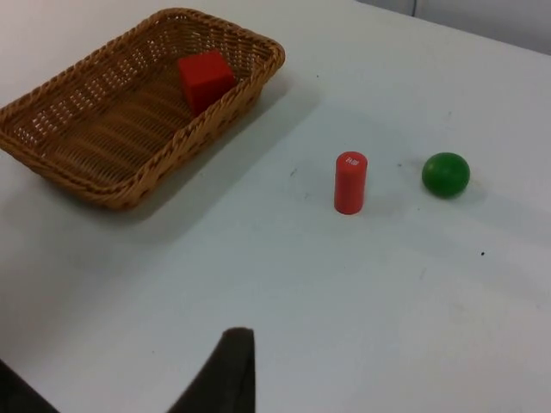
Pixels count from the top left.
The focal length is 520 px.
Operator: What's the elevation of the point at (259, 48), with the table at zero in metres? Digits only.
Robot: 0.055
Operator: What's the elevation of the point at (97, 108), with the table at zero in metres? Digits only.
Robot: 0.017
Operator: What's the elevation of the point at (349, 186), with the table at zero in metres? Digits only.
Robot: 0.040
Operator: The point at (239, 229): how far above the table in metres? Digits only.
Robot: 0.000
